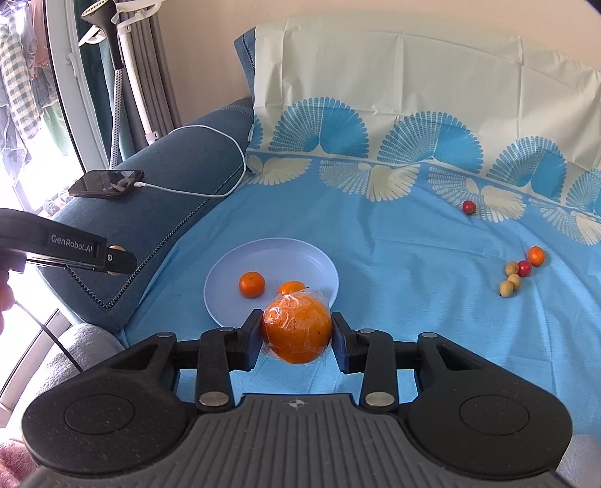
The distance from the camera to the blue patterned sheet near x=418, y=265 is 437 mm.
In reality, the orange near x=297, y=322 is 32 mm wide.
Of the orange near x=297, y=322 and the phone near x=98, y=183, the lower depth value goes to the orange.
